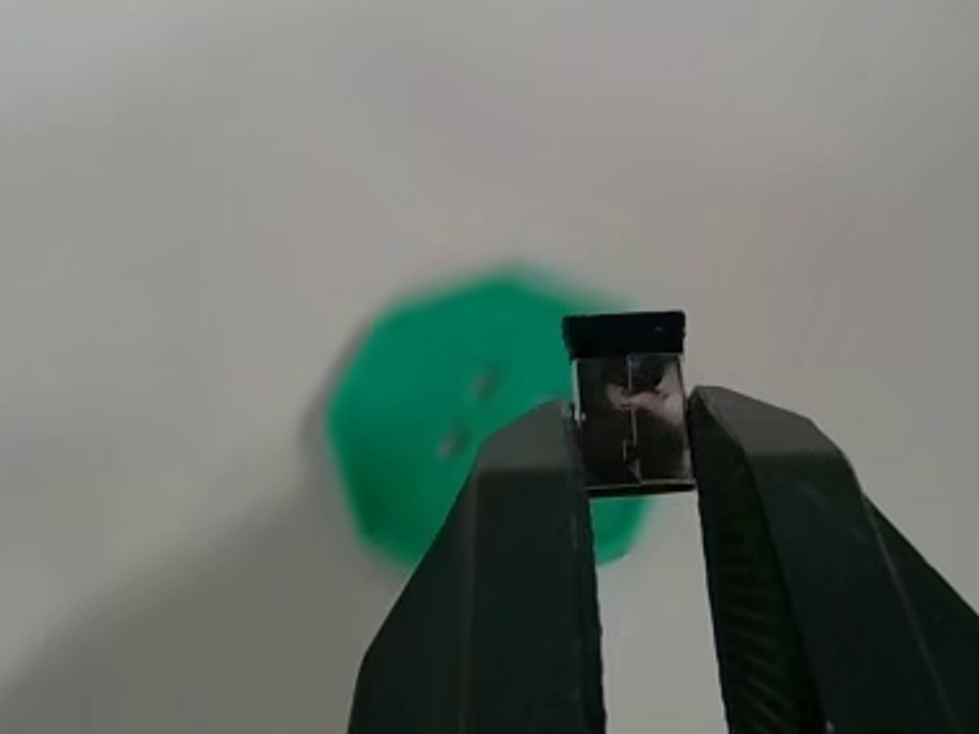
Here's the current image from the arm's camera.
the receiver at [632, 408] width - 11 mm
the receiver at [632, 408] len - 19 mm
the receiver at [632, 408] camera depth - 101 mm
